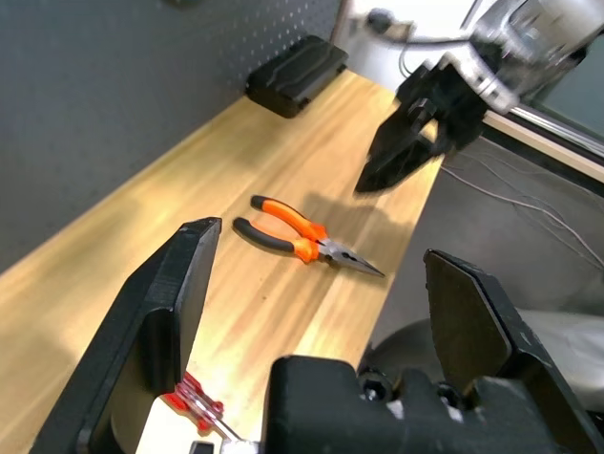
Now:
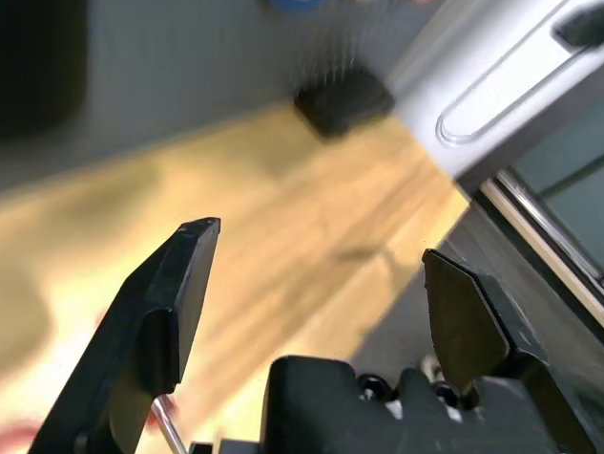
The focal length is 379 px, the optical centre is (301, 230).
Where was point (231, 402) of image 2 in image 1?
hidden
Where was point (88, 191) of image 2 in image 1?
[79, 241]
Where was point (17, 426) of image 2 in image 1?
out of view
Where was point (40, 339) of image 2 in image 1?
hidden
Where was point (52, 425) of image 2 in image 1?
on the gripper
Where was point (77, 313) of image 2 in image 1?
hidden
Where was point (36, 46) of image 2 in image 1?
out of view
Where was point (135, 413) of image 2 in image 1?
on the gripper
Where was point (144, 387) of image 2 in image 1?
on the gripper
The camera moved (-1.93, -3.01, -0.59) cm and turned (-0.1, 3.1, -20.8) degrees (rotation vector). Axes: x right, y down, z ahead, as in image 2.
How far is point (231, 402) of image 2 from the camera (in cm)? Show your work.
Same point in image 1: hidden, so can't triangulate
Depth by eye ≈ 28.3 cm
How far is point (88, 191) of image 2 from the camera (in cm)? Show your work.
Same point in image 1: (79, 241)
Lens distortion: small
Corrected for the turn = (79, 241) rotated by (0.1, -3.1, 20.8) degrees = (62, 155)
Shift in y = 155 − 191 = -36 px
Pixels from centre = 155 − 230 = -75 px
Depth = (focal length × move down − pixels from centre × move ahead) / shift = (379 × (-3.01) − (-75) × (-0.59)) / (-36) = (-1140.79 − 44.25) / (-36) = -1185.04 / (-36) = 32.9 cm
